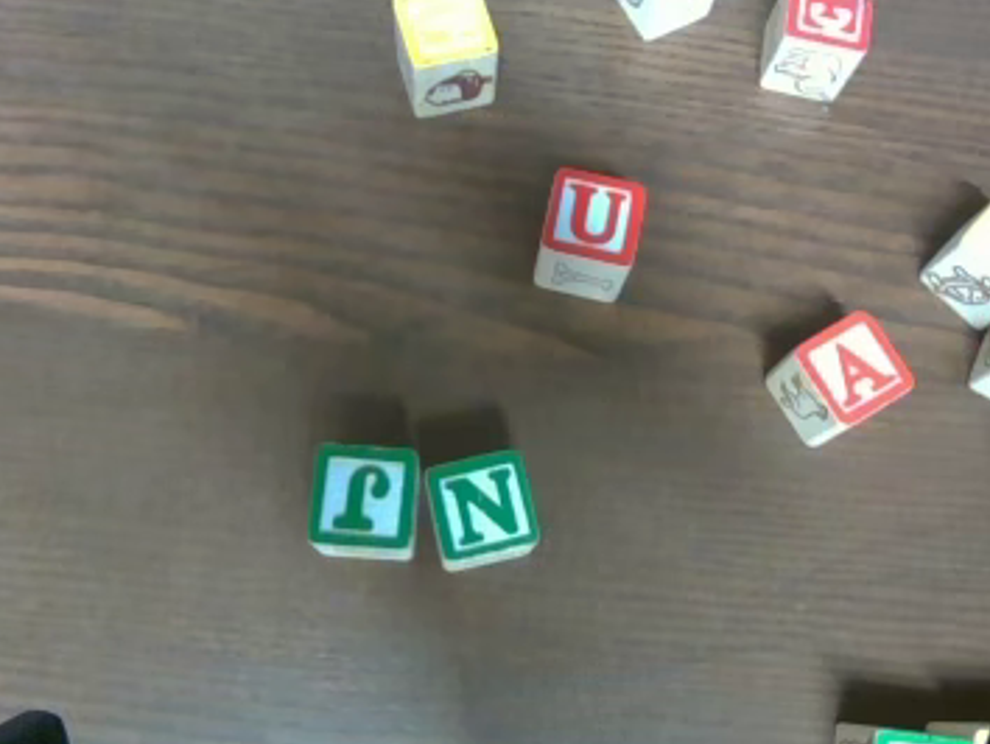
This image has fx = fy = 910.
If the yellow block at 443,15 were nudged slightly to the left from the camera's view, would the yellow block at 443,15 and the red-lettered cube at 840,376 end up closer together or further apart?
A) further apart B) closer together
A
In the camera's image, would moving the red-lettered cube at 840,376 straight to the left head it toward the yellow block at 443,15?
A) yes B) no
A
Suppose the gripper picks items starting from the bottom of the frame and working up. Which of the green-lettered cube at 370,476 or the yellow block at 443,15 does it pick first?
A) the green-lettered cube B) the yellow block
A
